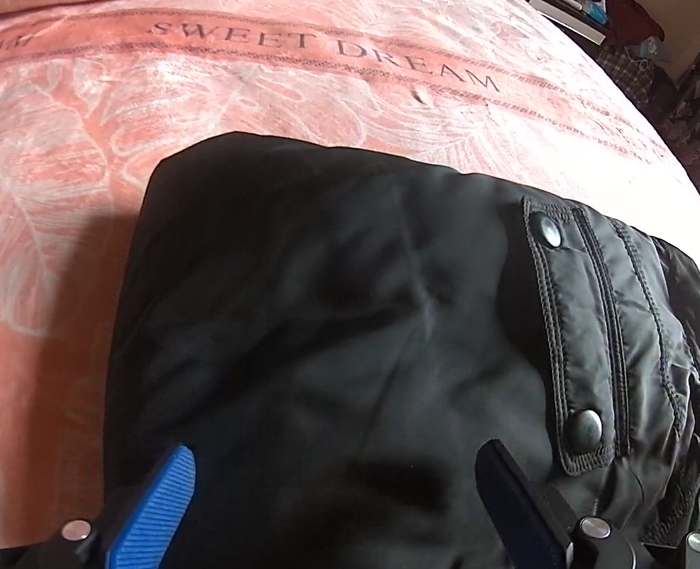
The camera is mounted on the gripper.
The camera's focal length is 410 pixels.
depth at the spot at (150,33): 14 inches
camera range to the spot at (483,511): 5 inches
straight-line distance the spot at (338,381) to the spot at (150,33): 17 inches
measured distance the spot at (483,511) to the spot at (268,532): 3 inches
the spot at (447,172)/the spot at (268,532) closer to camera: the spot at (268,532)
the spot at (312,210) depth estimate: 6 inches
